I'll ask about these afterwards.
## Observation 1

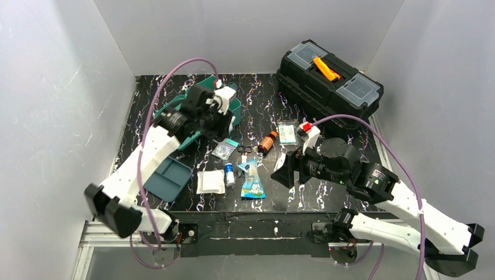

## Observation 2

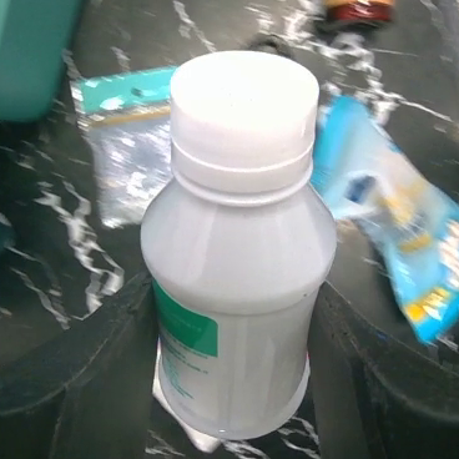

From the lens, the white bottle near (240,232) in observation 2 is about 10 cm away.
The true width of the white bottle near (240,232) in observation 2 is 4 cm.
